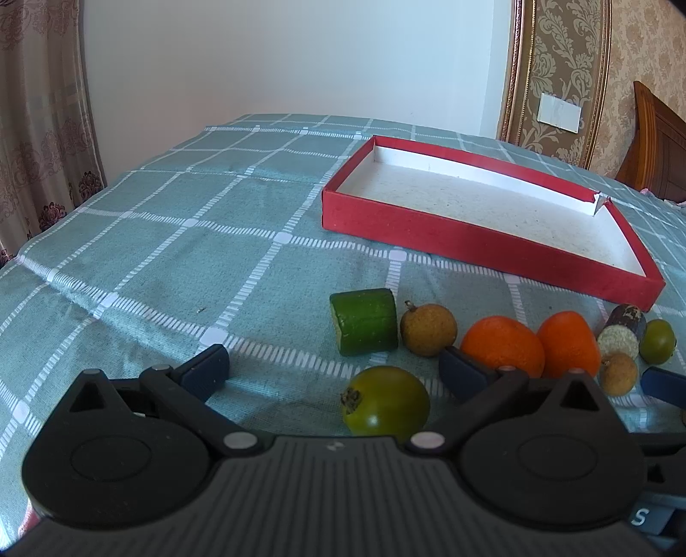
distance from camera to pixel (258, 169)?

The depth of pixel (258, 169) is 0.346 metres.

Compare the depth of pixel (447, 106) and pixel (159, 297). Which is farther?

Of pixel (447, 106) and pixel (159, 297), the one sitting further away is pixel (447, 106).

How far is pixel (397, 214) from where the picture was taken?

From the viewpoint of this photo, pixel (397, 214) is 0.214 metres away.

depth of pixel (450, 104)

From the viewpoint of this photo, pixel (450, 104) is 0.757 metres away.

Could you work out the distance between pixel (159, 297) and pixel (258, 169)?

The Euclidean distance from pixel (159, 297) to pixel (258, 169) measures 0.213 metres.

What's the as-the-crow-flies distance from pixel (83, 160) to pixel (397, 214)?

As the crow flies, pixel (83, 160) to pixel (397, 214) is 1.015 metres.

